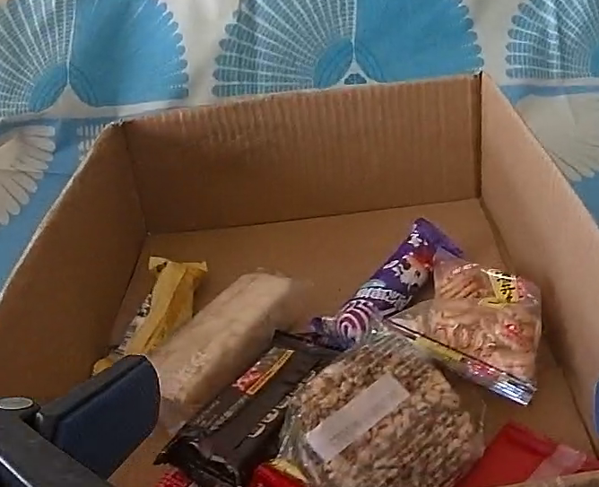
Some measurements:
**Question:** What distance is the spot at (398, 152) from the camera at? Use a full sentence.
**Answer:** The spot at (398, 152) appears at a camera distance of 48.5 centimetres.

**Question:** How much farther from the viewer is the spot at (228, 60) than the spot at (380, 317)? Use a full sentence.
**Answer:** With the spot at (380, 317) set to zero depth, the spot at (228, 60) sits at 26.5 centimetres.

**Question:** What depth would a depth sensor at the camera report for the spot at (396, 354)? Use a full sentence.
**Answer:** The spot at (396, 354) is at a depth of 31.1 centimetres.

